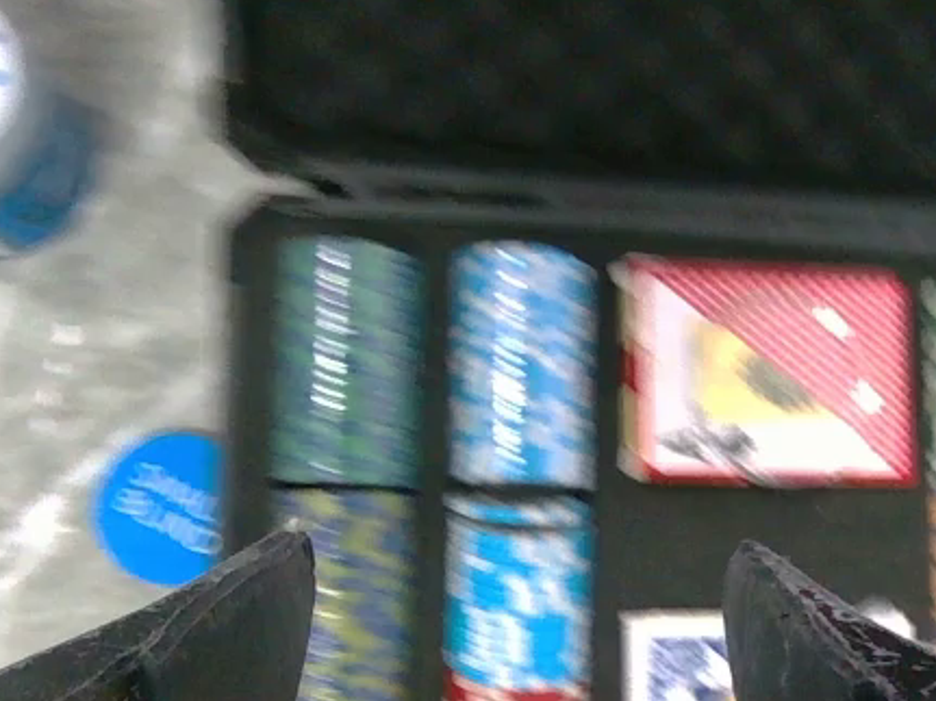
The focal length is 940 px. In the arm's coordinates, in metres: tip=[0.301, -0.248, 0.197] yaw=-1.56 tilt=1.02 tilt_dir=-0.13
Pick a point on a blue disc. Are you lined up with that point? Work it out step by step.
Blue disc: pixel (155, 495)
Spot straight below the gripper: (434, 552)
Error right in the image ~ -0.087 m
Error up in the image ~ 0.017 m
Image right, in the arm's axes = (cos(yaw), sin(yaw)) = (cos(-1.56), sin(-1.56)) = (0.011, -1.000)
Image up, in the arm's axes = (-sin(yaw), cos(yaw)) = (1.000, 0.011)
Move = error right * image right + error up * image up = -0.087 * (0.011, -1.000) + 0.017 * (1.000, 0.011) = (0.016, 0.087) m
Target = tip + move = (0.301, -0.248) + (0.016, 0.087) = (0.317, -0.161) m
Length of the move = sqrt(0.016**2 + 0.087**2) = 0.088 m
Lined up (within 0.02 m)? 0.088 >= 0.02, so no
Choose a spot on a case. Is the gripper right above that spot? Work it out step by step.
Case: pixel (924, 98)
Spot straight below the gripper: (434, 552)
Error right in the image ~ 0.151 m
Error up in the image ~ 0.146 m
Image right, in the arm's axes = (cos(yaw), sin(yaw)) = (cos(-1.56), sin(-1.56)) = (0.011, -1.000)
Image up, in the arm's axes = (-sin(yaw), cos(yaw)) = (1.000, 0.011)
Move = error right * image right + error up * image up = 0.151 * (0.011, -1.000) + 0.146 * (1.000, 0.011) = (0.148, -0.149) m
Target = tip + move = (0.301, -0.248) + (0.148, -0.149) = (0.449, -0.397) m
Length of the move = sqrt(0.148**2 + (-0.149)**2) = 0.210 m
Lined up (within 0.02 m)? 0.210 >= 0.02, so no
